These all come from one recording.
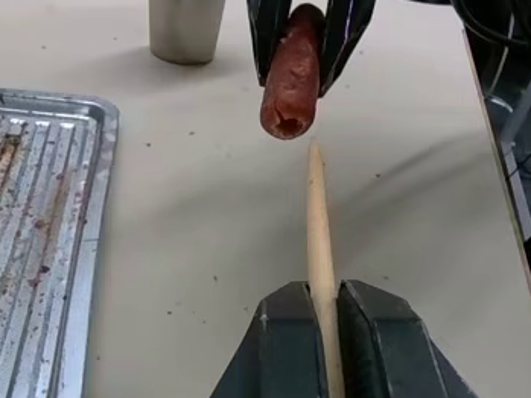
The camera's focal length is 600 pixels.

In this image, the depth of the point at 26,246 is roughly 24cm.
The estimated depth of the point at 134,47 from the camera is 45cm.
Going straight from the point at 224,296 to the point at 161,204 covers 7cm.
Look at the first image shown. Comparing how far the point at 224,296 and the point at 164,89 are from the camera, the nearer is the point at 224,296.
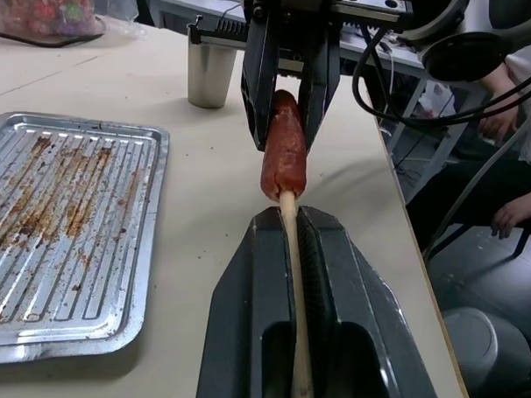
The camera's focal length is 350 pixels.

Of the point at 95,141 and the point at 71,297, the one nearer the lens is the point at 71,297.
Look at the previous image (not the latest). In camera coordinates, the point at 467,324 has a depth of 26cm.
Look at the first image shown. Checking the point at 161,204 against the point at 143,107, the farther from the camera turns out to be the point at 143,107.
